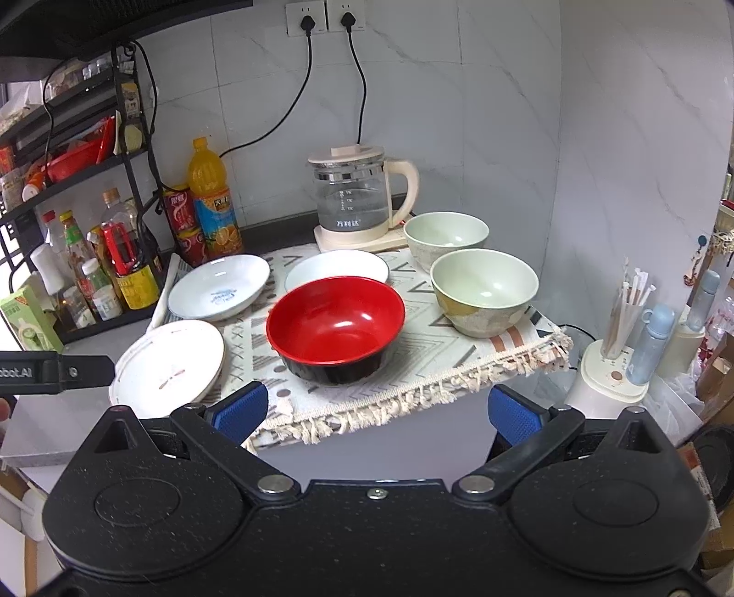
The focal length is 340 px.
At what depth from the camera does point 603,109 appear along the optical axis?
0.698 meters

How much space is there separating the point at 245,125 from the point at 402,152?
383 millimetres

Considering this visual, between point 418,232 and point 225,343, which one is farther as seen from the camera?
point 418,232

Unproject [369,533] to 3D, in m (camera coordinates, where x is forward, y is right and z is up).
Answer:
(0.045, -0.001, -0.036)

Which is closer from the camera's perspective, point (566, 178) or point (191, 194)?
point (191, 194)

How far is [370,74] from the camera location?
65.4 centimetres

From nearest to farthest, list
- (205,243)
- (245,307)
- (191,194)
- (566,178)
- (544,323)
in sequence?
(544,323)
(245,307)
(191,194)
(205,243)
(566,178)

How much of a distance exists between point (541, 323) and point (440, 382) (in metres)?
0.190

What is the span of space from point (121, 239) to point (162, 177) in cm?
20.6

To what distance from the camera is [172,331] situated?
483 millimetres

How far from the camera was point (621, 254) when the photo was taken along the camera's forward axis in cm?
81.8

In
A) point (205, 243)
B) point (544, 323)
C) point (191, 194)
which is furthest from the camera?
point (205, 243)

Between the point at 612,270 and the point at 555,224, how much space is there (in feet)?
0.926

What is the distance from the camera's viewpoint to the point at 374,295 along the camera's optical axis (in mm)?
455

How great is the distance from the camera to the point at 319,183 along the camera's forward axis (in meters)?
0.621

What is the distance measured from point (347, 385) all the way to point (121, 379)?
35.4 centimetres

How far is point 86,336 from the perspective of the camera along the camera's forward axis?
0.527 metres

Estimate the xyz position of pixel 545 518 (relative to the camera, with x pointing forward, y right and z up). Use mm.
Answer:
(43, 28, -36)

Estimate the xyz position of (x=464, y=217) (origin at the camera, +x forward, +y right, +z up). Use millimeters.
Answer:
(627, 168, 163)

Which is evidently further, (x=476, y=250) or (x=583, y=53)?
(x=583, y=53)

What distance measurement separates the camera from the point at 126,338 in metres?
0.521

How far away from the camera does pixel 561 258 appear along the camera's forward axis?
3.559 ft

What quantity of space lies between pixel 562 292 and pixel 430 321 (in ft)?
2.849
